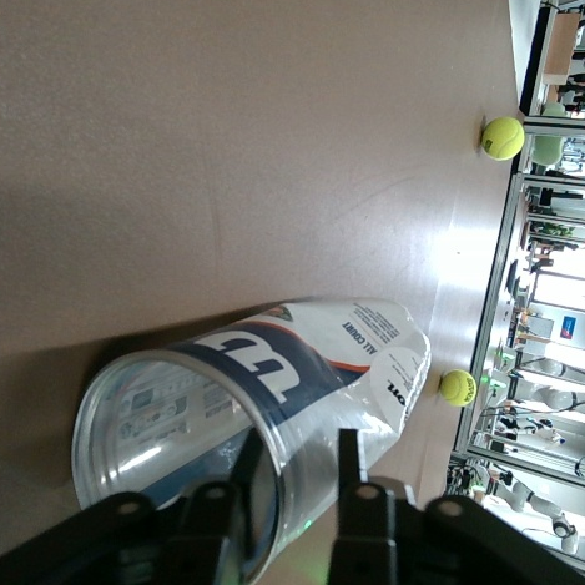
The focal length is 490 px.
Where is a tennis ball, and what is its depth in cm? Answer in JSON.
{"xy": [503, 135], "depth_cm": 77.8}
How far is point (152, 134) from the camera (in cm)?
15.8
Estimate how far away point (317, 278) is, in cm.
30.5
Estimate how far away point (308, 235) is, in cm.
28.1
